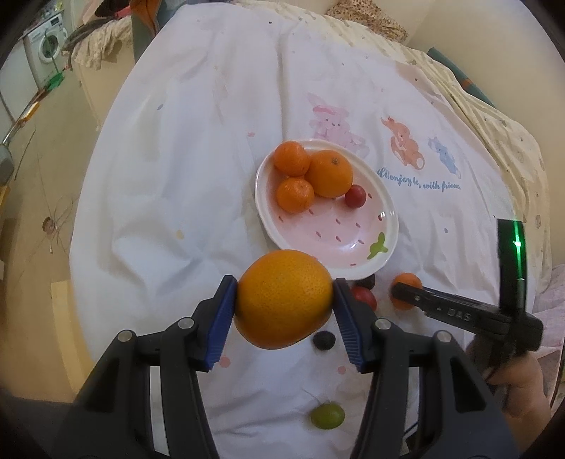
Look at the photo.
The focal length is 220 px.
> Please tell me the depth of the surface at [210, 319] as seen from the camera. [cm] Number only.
7.9
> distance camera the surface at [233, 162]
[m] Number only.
0.252
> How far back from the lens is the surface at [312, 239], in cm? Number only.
25.5
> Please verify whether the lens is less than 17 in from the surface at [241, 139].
yes
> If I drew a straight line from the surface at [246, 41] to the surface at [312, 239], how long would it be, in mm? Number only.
492
